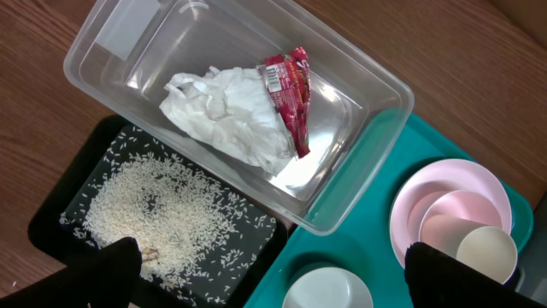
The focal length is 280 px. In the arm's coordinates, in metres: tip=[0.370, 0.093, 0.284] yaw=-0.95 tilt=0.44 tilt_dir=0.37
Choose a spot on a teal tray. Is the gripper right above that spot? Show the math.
Teal tray: pixel (355, 248)
Where the gripper would land: (249, 172)
Error right in the picture ≈ 0.154 m
Error up in the picture ≈ -0.111 m
Picture right, in the arm's axes = (cos(yaw), sin(yaw)) = (cos(-0.95), sin(-0.95)) = (0.582, -0.813)
Picture up, in the arm's axes = (-sin(yaw), cos(yaw)) = (0.813, 0.582)
Move = error right × picture right + error up × picture up = 0.154 × (0.582, -0.813) + (-0.111) × (0.813, 0.582) = (-0.001, -0.190) m
New position = tip + move = (0.370, 0.093) + (-0.001, -0.190) = (0.369, -0.097) m
Distance to move = √((-0.001)² + (-0.190)²) = 0.190 m
Lined up (within 0.02 m)? 0.190 ≥ 0.02, so no
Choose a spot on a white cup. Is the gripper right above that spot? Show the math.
White cup: pixel (473, 242)
Where the gripper would land: (249, 172)
Error right in the picture ≈ 0.256 m
Error up in the picture ≈ -0.072 m
Picture right, in the arm's axes = (cos(yaw), sin(yaw)) = (cos(-0.95), sin(-0.95)) = (0.582, -0.813)
Picture up, in the arm's axes = (-sin(yaw), cos(yaw)) = (0.813, 0.582)
Move = error right × picture right + error up × picture up = 0.256 × (0.582, -0.813) + (-0.072) × (0.813, 0.582) = (0.090, -0.250) m
New position = tip + move = (0.370, 0.093) + (0.090, -0.250) = (0.460, -0.157) m
Distance to move = √(0.090² + (-0.250)²) = 0.266 m
Lined up (within 0.02 m)? 0.266 ≥ 0.02, so no
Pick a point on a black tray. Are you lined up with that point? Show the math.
Black tray: pixel (52, 238)
Where the gripper would land: (249, 172)
Error right in the picture ≈ -0.255 m
Error up in the picture ≈ -0.086 m
Picture right, in the arm's axes = (cos(yaw), sin(yaw)) = (cos(-0.95), sin(-0.95)) = (0.582, -0.813)
Picture up, in the arm's axes = (-sin(yaw), cos(yaw)) = (0.813, 0.582)
Move = error right × picture right + error up × picture up = -0.255 × (0.582, -0.813) + (-0.086) × (0.813, 0.582) = (-0.218, 0.157) m
New position = tip + move = (0.370, 0.093) + (-0.218, 0.157) = (0.152, 0.250) m
Distance to move = √((-0.218)² + 0.157²) = 0.269 m
Lined up (within 0.02 m)? 0.269 ≥ 0.02, so no
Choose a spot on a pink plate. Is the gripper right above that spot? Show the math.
Pink plate: pixel (450, 174)
Where the gripper would land: (249, 172)
Error right in the picture ≈ 0.288 m
Error up in the picture ≈ -0.003 m
Picture right, in the arm's axes = (cos(yaw), sin(yaw)) = (cos(-0.95), sin(-0.95)) = (0.582, -0.813)
Picture up, in the arm's axes = (-sin(yaw), cos(yaw)) = (0.813, 0.582)
Move = error right × picture right + error up × picture up = 0.288 × (0.582, -0.813) + (-0.003) × (0.813, 0.582) = (0.165, -0.236) m
New position = tip + move = (0.370, 0.093) + (0.165, -0.236) = (0.535, -0.143) m
Distance to move = √(0.165² + (-0.236)²) = 0.288 m
Lined up (within 0.02 m)? 0.288 ≥ 0.02, so no
